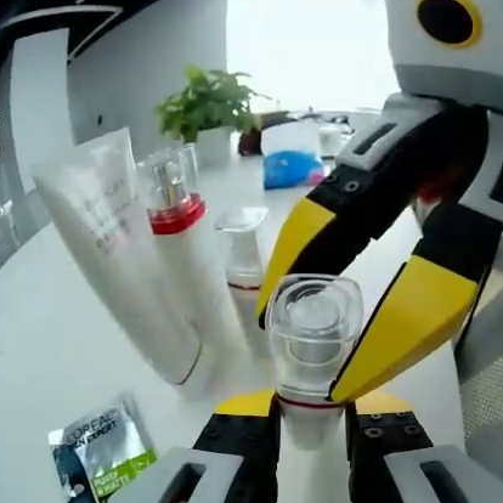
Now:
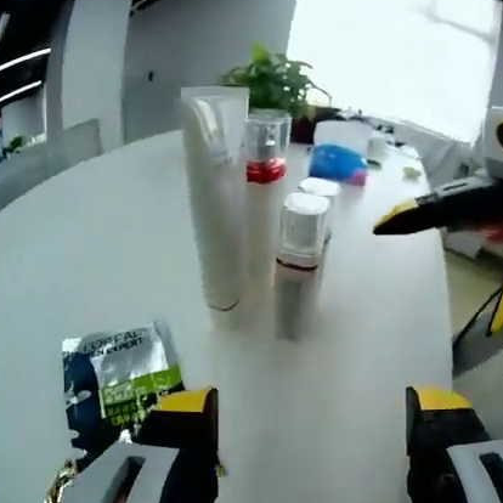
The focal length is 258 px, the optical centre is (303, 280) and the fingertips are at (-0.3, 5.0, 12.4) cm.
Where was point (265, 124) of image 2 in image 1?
[164, 161]
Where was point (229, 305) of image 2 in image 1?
[184, 375]
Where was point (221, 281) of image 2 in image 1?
[164, 355]
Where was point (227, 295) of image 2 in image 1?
[178, 366]
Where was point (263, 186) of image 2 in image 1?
[177, 235]
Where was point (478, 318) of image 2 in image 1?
[476, 314]
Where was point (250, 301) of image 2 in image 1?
[209, 353]
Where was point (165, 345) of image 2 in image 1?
[137, 426]
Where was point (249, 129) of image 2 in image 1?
[146, 174]
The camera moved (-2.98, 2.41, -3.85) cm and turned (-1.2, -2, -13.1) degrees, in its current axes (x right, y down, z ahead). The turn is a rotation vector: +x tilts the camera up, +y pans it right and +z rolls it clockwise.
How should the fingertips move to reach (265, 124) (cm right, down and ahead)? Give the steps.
Same point in image 1: (164, 161)
Lens distortion: too large to triangulate
Depth ≈ 15.8 cm
Right of the camera ≈ -2.7 cm
Down from the camera ≈ -11.1 cm
Offset = (right, down, depth) - fingertips = (-2.7, -11.1, 15.8) - (-0.3, 5.0, 12.4) = (-2.4, -16.1, 3.4) cm
Would closing now pinch that exact spot? no
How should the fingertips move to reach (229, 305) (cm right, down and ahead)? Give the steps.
Same point in image 1: (184, 375)
Lens distortion: too large to triangulate
Depth ≈ 19.4 cm
Right of the camera ≈ -5.8 cm
Down from the camera ≈ 1.9 cm
Offset = (right, down, depth) - fingertips = (-5.8, 1.9, 19.4) - (-0.3, 5.0, 12.4) = (-5.5, -3.1, 7.0) cm
Would closing now pinch that exact spot? no
